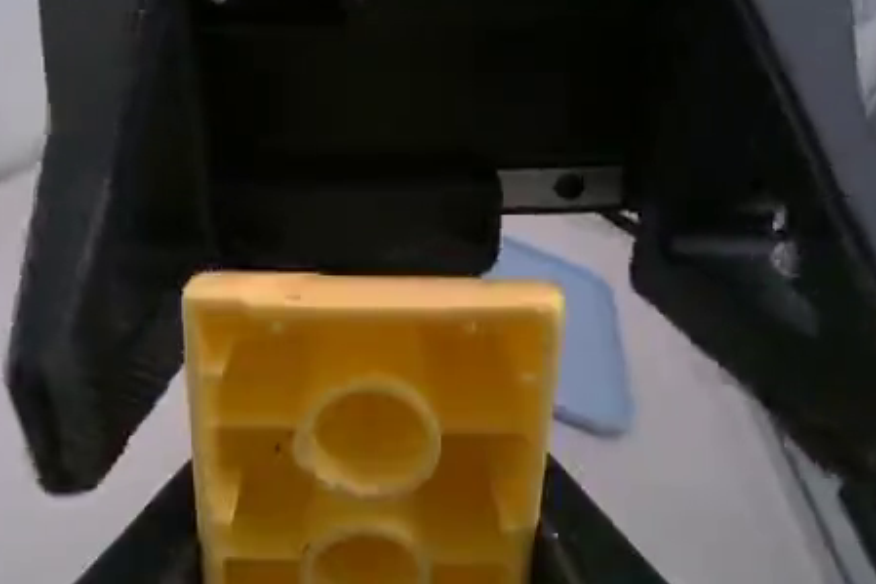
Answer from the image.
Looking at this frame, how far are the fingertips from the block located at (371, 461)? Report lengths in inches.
1.0 in
